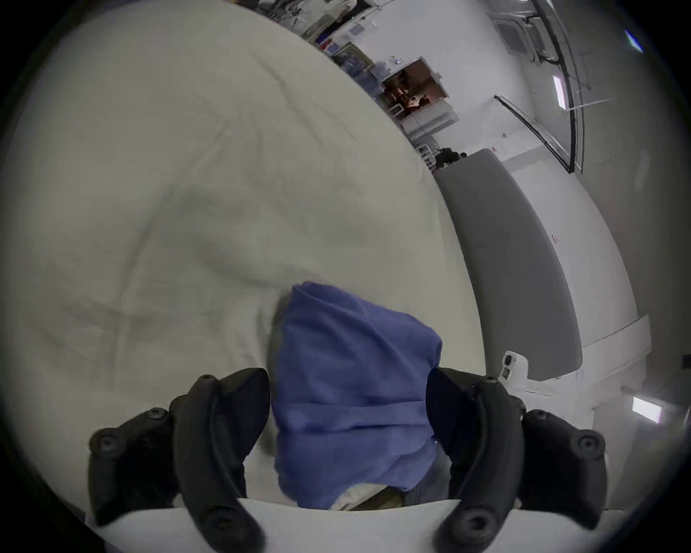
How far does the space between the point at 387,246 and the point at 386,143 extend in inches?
17.23

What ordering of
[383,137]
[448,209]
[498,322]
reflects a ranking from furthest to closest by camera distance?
1. [448,209]
2. [498,322]
3. [383,137]

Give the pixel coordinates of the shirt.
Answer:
[348,336]

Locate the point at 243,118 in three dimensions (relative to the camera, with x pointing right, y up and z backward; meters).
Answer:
(-0.106, 0.164, -0.152)

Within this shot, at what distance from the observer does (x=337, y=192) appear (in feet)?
0.762

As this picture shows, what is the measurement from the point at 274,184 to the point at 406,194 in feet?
1.258

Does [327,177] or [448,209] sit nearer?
[327,177]

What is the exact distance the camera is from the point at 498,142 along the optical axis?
203.55 inches

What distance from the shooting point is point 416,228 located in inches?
16.88

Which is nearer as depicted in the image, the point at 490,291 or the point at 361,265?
the point at 361,265

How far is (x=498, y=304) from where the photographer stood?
805mm

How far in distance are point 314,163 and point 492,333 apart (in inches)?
40.04

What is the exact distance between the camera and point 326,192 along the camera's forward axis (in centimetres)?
21.8

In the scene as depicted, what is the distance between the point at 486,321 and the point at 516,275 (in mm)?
272

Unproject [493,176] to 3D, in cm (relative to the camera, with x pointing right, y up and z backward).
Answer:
(92.9, 63.4, -96.9)

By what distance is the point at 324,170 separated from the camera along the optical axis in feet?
0.744

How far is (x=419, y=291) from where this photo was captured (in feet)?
1.087

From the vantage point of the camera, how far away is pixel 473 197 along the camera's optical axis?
3.447ft
